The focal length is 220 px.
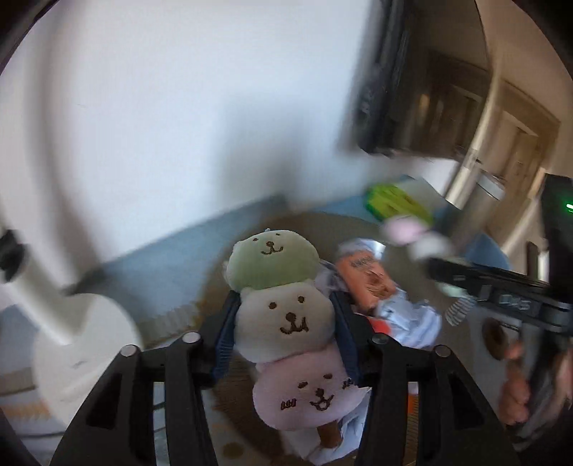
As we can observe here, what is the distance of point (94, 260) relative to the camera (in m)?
0.18

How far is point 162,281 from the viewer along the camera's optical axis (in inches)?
8.80

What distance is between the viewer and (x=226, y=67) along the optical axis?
155mm

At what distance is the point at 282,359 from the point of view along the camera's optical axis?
0.285 ft

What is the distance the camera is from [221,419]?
0.452 ft

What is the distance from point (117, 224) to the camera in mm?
182

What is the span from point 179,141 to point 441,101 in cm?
39.1

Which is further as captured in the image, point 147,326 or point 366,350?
point 147,326

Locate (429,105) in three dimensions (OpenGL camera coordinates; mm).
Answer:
(214, 197, -227)

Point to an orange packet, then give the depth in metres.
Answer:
[369,280], 0.194 metres

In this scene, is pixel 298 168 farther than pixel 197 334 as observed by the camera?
Yes

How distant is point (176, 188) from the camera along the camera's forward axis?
20.9cm

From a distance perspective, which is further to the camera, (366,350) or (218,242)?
(218,242)

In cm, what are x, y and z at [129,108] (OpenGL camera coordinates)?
(-12.9, 11.0, -12.6)

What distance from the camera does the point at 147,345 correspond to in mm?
170

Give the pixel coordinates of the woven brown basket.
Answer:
[211,283]

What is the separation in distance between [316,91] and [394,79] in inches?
4.09

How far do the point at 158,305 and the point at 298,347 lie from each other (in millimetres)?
186

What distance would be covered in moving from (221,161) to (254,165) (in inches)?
1.80
